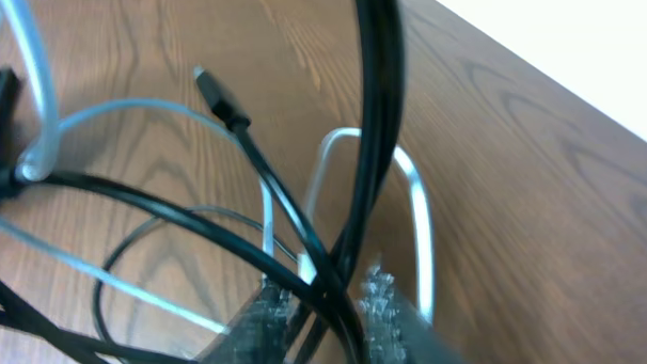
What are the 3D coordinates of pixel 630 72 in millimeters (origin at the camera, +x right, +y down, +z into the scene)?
(381, -137, 432)

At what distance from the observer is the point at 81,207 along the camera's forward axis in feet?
1.091

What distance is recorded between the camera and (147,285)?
28.3 cm

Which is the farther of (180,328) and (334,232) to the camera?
(334,232)

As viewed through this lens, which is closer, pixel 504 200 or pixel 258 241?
pixel 258 241

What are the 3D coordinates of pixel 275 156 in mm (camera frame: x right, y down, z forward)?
(-54, -29, 391)

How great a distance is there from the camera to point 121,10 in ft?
2.070

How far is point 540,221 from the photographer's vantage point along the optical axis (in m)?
0.344

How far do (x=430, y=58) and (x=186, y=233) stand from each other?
0.454m

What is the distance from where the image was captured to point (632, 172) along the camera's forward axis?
0.395m

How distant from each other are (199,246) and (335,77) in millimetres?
315

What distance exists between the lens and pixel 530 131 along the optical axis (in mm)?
438

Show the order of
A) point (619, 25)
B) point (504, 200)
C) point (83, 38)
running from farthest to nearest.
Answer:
point (83, 38), point (619, 25), point (504, 200)

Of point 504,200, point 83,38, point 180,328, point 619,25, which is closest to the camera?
point 180,328

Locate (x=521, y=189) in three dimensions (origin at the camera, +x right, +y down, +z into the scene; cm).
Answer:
(21.2, 0.8, 37.2)

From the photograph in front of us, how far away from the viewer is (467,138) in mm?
425

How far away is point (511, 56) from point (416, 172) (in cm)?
34.4

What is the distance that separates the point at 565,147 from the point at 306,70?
1.157ft

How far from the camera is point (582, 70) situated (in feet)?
1.588

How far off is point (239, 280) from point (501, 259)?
232mm

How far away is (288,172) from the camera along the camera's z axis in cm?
37.5

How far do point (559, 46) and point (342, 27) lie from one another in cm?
34.1

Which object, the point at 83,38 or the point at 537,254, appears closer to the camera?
the point at 537,254
